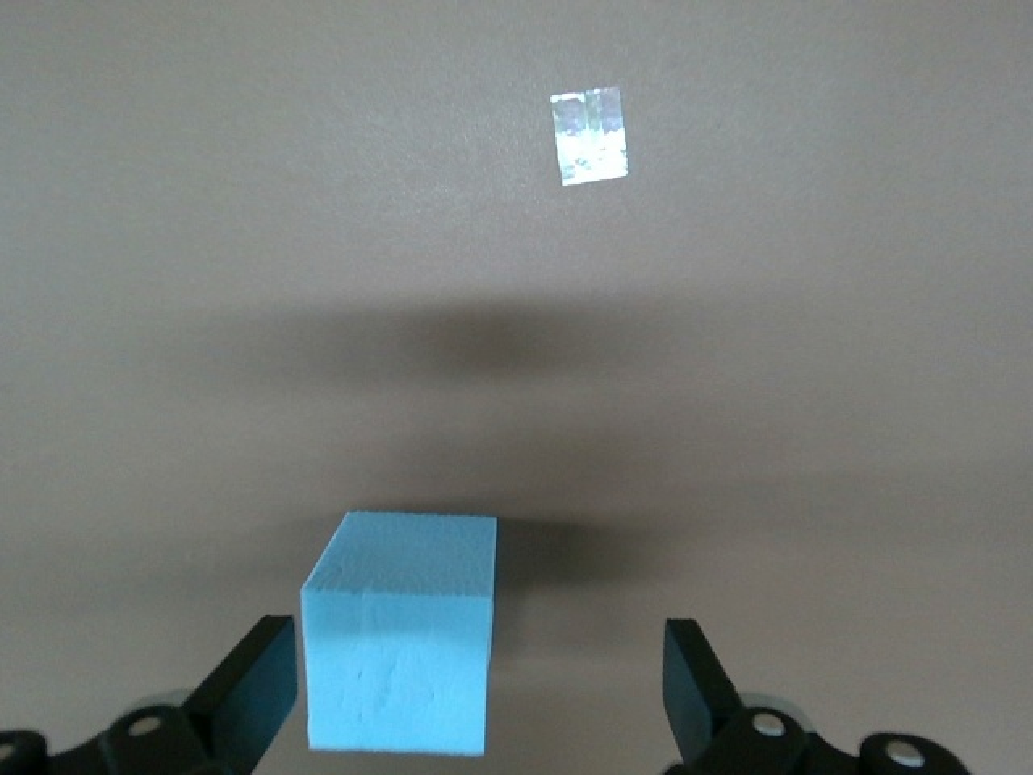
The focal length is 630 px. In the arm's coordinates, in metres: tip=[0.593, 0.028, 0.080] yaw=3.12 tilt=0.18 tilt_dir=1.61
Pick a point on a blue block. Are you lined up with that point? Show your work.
Blue block: pixel (401, 632)
Spot straight below the gripper: (493, 485)
Error right in the image ~ -0.029 m
Error up in the image ~ -0.027 m
Image right, in the arm's axes = (cos(yaw), sin(yaw)) = (cos(3.12), sin(3.12)) = (-1.000, 0.022)
Image up, in the arm's axes = (-sin(yaw), cos(yaw)) = (-0.022, -1.000)
Move = error right * image right + error up * image up = -0.029 * (-1.000, 0.022) + (-0.027) * (-0.022, -1.000) = (0.030, 0.026) m
Target = tip + move = (0.593, 0.028) + (0.030, 0.026) = (0.623, 0.054) m
Length of the move = sqrt(0.030**2 + 0.026**2) = 0.040 m
Lined up (within 0.02 m)? 0.040 >= 0.02, so no
